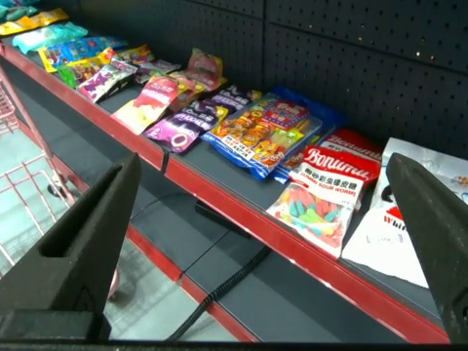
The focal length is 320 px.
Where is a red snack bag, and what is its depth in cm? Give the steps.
Position in the image: (315, 203)
Endpoints: (294, 170), (353, 208)
Apparent size = sqrt((353 - 294)**2 + (208 - 170)**2) = 70 px
Physical size ~ 10.5 cm
Distance = focal length * physical size / apparent size = 320 * 10.5 / 70 = 48.0 cm
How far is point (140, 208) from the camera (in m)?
1.020
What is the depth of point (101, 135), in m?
1.286
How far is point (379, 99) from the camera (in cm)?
57.5
